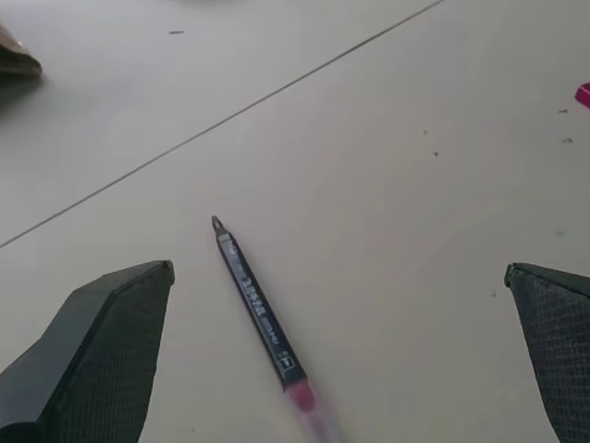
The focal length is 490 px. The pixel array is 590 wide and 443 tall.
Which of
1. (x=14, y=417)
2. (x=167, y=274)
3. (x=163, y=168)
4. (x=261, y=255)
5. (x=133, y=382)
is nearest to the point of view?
(x=14, y=417)

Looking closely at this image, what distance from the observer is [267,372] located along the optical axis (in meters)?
0.189

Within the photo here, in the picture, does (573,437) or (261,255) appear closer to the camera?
(573,437)

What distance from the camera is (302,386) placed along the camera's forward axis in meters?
0.181

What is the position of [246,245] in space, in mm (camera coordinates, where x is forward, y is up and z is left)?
(233, -12, 23)

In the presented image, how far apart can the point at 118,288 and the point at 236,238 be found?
0.157m

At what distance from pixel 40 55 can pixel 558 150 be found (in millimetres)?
359

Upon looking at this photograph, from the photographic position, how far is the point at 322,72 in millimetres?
333

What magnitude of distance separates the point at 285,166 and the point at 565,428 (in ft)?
0.674

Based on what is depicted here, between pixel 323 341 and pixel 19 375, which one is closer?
pixel 19 375

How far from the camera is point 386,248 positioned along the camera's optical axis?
22.6 cm

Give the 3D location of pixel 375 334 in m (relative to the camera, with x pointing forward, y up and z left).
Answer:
(0.197, -0.046, -0.033)

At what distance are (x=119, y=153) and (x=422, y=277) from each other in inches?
7.26

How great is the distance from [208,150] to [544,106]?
20.1 centimetres

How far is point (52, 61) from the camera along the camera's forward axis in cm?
36.2

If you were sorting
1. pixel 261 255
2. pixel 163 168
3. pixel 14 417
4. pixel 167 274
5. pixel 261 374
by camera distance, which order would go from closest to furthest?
pixel 14 417 < pixel 167 274 < pixel 261 374 < pixel 261 255 < pixel 163 168

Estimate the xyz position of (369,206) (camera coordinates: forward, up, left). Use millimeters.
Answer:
(245, 7, -37)

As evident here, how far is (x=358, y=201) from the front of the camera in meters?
0.247

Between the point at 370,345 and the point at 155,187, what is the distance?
0.469ft

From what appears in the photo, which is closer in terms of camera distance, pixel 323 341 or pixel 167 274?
pixel 167 274

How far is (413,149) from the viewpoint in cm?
27.3

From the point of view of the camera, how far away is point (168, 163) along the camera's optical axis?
0.277 m

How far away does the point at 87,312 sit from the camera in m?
0.072
